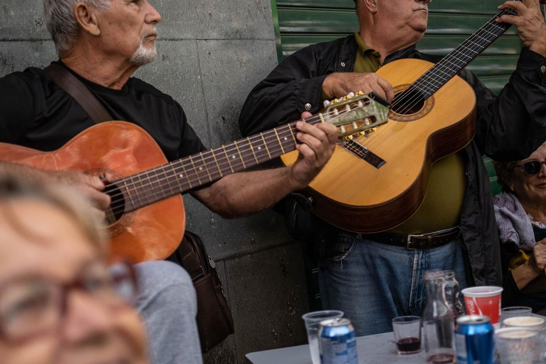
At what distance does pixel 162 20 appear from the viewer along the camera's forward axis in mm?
3278

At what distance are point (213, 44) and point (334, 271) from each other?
49.7 inches

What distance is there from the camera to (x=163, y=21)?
3278mm

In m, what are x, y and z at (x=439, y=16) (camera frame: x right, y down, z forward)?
(1.12, -1.11, 4.73)

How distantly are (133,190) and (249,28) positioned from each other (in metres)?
1.58

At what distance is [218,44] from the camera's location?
3.48 meters

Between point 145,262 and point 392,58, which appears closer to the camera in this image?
point 145,262

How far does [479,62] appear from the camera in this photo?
5037mm

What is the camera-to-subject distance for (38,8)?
2889 mm

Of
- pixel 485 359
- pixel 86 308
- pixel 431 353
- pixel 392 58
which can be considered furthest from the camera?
pixel 392 58

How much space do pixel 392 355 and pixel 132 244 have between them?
35.7 inches

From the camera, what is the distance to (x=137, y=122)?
2.58m

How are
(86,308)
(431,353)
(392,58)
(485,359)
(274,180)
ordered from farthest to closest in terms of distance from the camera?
(392,58) > (274,180) > (431,353) > (485,359) > (86,308)

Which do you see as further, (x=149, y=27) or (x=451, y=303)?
(x=149, y=27)

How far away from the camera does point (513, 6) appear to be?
125 inches

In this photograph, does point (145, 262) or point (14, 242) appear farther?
point (145, 262)

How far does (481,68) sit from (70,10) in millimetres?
3316

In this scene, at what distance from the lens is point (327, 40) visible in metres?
4.09

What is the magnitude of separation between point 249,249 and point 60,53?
137cm

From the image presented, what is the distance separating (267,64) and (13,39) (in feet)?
4.36

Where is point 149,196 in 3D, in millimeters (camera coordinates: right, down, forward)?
(-414, 49, 2329)

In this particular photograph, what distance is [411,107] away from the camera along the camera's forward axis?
3.03 meters

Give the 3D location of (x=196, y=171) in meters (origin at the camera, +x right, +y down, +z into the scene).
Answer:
(-0.27, -0.04, 2.44)
